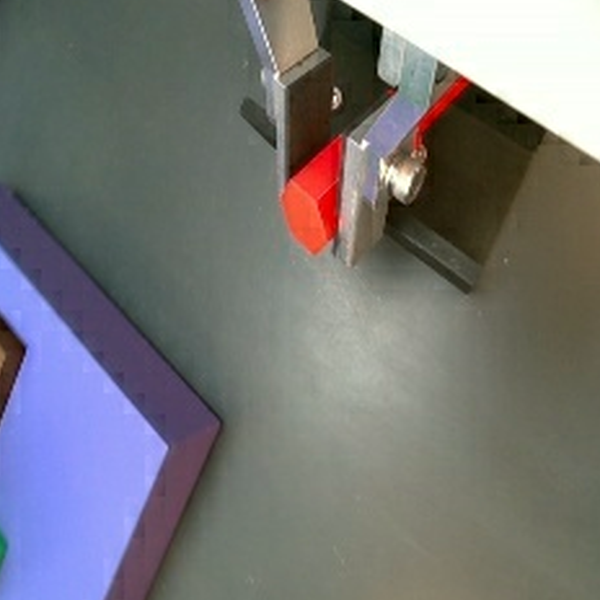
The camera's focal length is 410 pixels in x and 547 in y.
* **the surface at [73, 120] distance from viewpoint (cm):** 29.0
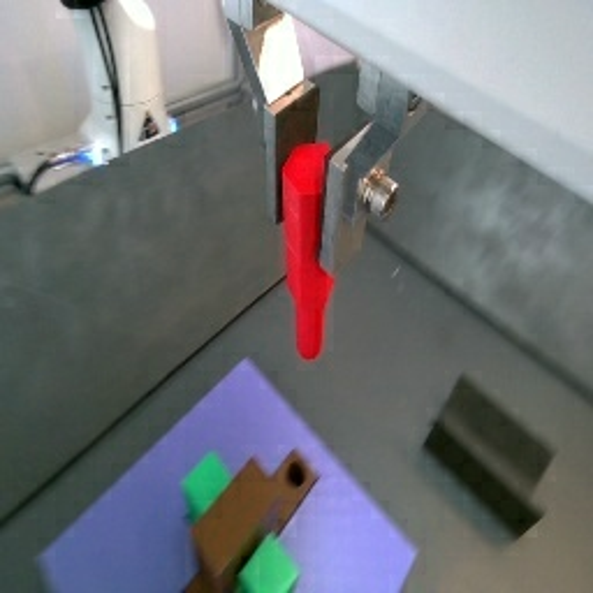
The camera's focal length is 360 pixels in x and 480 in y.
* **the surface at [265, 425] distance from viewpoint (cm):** 38.1
